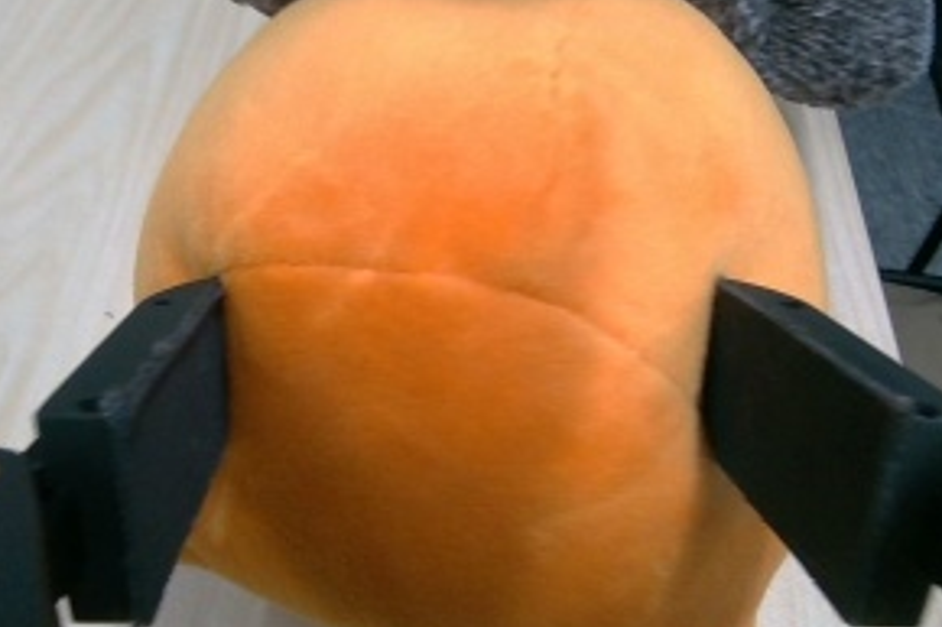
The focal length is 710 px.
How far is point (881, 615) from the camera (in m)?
0.065
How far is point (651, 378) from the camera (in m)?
0.077
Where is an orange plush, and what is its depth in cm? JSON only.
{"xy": [482, 170], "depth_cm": 8.1}
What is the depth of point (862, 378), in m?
0.063
